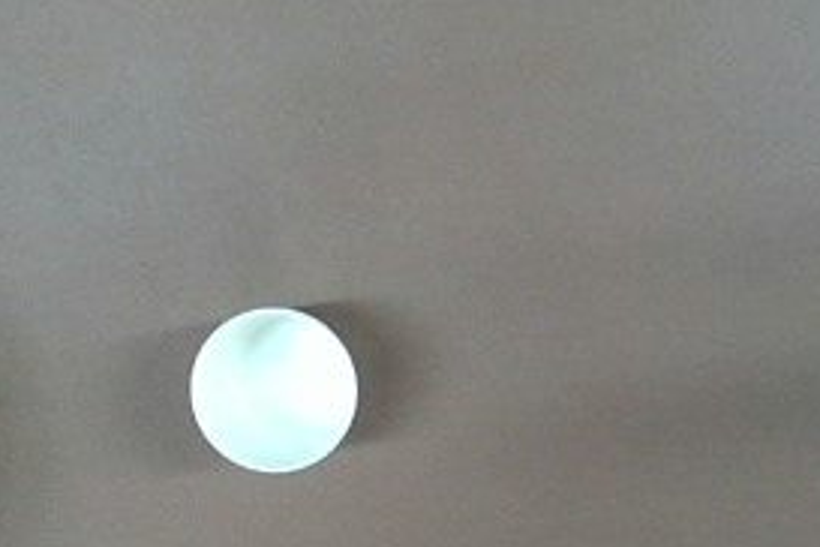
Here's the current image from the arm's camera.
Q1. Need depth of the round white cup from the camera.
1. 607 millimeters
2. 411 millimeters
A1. 1

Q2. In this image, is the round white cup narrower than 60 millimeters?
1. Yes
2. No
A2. 2

